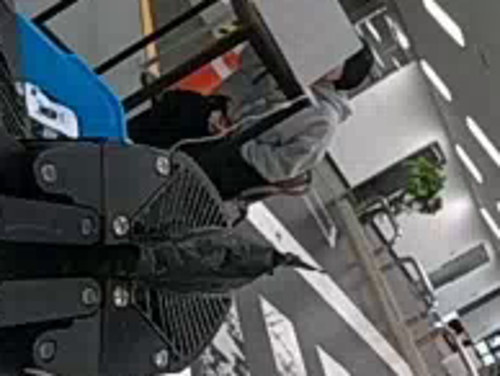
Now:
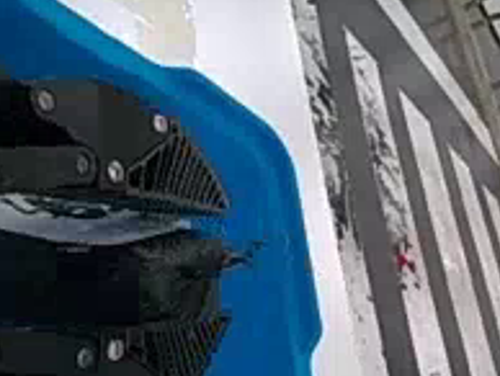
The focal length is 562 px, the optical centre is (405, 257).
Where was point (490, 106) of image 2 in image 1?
[408, 342]
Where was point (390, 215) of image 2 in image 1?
out of view
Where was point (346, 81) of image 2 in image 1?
[262, 349]
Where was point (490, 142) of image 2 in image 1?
out of view
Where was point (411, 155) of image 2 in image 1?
out of view
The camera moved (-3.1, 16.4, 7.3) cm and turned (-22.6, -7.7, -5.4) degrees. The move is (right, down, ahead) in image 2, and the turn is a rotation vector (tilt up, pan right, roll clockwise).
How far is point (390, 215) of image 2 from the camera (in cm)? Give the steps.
Same point in image 1: out of view, so can't triangulate
Estimated depth ≈ 288.0 cm
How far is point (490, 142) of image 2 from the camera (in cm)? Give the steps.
Same point in image 1: out of view, so can't triangulate
Estimated depth ≈ 682.5 cm
